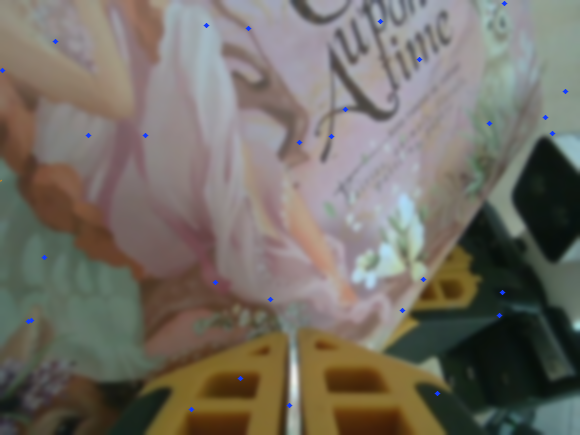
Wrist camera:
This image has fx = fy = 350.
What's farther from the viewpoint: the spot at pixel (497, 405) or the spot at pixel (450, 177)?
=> The spot at pixel (497, 405).
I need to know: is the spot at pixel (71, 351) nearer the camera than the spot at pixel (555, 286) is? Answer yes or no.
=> Yes.
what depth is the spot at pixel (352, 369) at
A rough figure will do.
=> 7 centimetres.
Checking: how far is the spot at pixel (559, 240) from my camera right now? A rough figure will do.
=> 14 centimetres.
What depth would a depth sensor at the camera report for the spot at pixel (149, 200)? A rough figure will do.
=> 7 centimetres.
